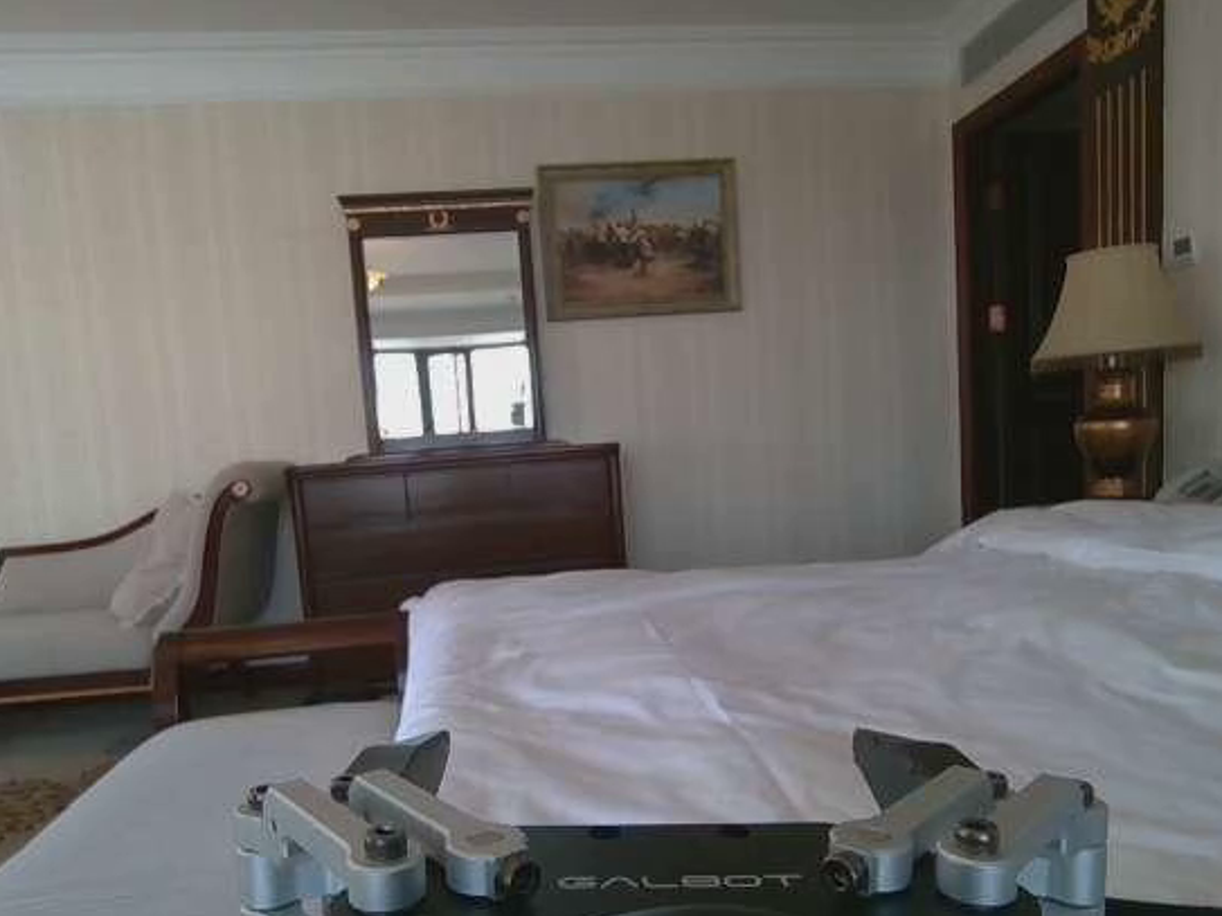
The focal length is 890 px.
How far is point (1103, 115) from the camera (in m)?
2.77
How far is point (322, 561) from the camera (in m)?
3.07
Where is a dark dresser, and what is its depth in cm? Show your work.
Pixel: (392, 523)
Endpoints: (297, 541), (622, 512)
Size in pixels = √((622 − 297)² + (541 − 512)²) = 326 px
Real size ≈ 113.5 cm
Distance from the camera = focal length × real size / size in pixels = 890 × 113.5 / 326 = 309.9 cm
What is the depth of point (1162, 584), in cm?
119.0
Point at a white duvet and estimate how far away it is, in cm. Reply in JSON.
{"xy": [1128, 647], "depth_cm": 89.5}
